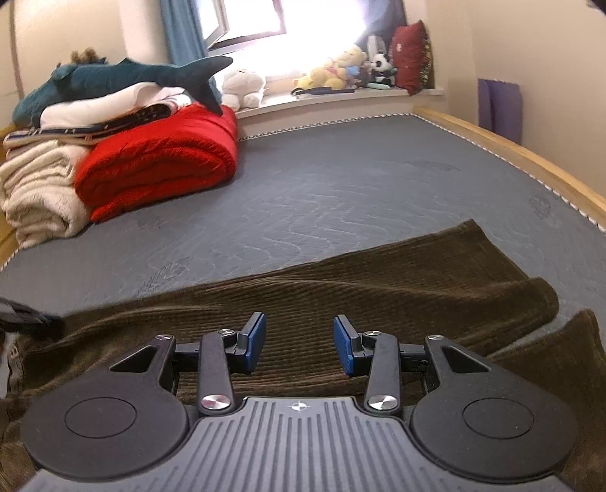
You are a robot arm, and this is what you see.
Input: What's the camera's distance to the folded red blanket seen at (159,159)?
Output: Close to 72 cm.
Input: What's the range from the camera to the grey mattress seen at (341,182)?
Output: Close to 68 cm.
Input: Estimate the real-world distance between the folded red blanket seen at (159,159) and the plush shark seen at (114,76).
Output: 50 cm
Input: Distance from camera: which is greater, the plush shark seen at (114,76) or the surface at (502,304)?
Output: The plush shark seen at (114,76) lies farther out.
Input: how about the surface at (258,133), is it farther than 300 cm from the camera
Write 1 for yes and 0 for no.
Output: 0
